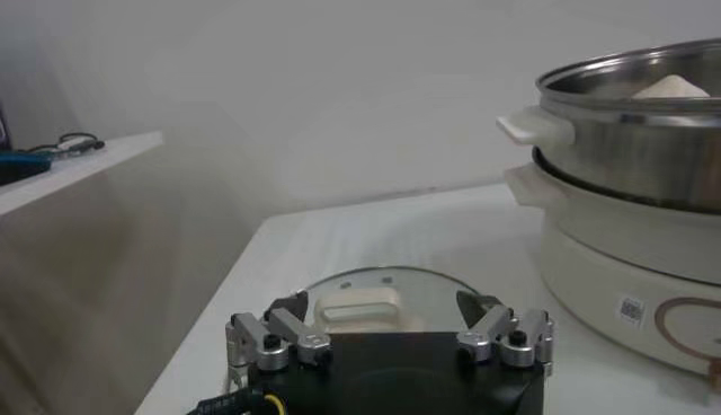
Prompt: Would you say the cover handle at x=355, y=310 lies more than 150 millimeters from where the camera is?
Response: yes

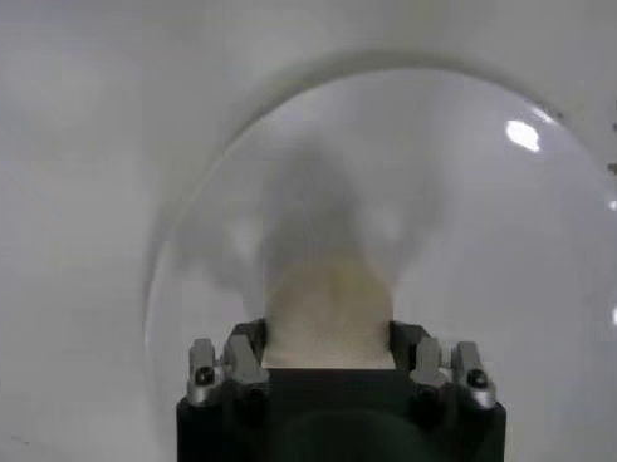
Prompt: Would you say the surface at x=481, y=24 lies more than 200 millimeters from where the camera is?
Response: yes

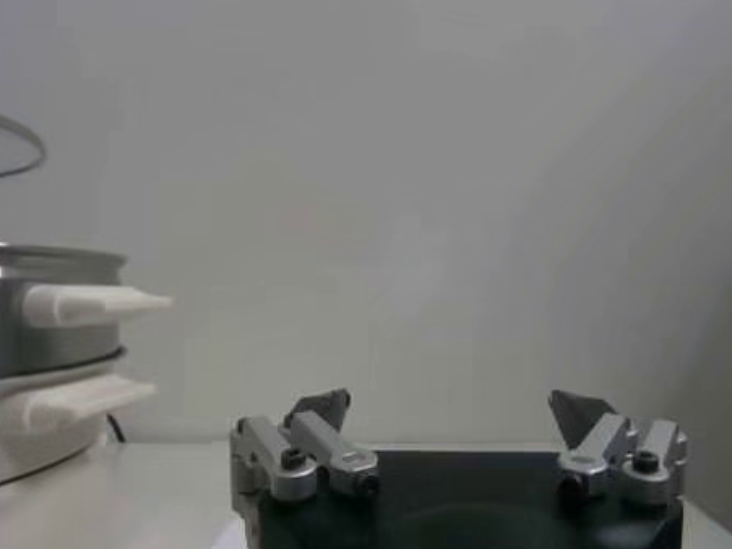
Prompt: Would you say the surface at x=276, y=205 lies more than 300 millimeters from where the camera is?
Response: yes

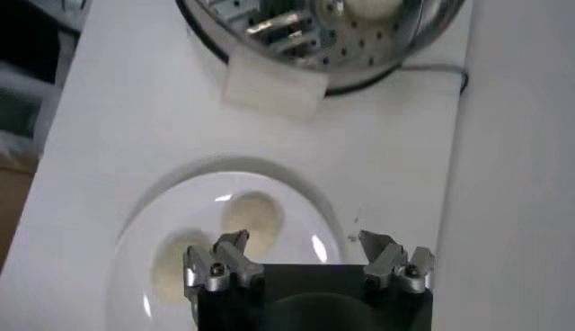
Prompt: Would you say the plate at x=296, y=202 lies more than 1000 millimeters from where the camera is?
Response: no

